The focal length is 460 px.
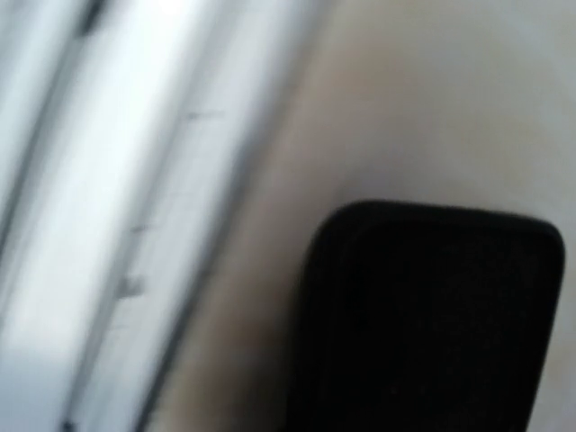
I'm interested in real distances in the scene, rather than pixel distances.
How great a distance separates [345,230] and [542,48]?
76 mm

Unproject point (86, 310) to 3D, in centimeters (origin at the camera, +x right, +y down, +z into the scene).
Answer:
(-4.7, 2.3, 10.3)

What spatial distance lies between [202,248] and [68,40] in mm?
57

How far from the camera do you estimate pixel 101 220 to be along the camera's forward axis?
0.101 metres

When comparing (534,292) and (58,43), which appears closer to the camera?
(58,43)

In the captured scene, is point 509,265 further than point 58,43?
Yes

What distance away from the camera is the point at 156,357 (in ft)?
0.353

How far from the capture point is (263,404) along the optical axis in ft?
0.374

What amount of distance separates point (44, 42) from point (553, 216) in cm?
14.0

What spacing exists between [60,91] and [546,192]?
0.421 ft

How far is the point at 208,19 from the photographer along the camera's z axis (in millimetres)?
98

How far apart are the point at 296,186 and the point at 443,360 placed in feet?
0.199

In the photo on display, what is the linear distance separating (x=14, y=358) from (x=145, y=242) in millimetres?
46

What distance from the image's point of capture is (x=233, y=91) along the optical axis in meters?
0.102

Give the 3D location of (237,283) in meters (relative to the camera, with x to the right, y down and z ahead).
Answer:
(-0.011, 0.016, 0.108)

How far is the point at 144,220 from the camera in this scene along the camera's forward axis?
0.103 metres

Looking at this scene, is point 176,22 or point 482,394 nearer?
point 176,22

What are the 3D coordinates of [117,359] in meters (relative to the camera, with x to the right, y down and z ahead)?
(-0.041, 0.035, 0.106)

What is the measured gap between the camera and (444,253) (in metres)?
0.111

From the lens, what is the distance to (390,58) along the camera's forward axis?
10.6cm

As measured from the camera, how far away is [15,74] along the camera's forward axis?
9.3cm
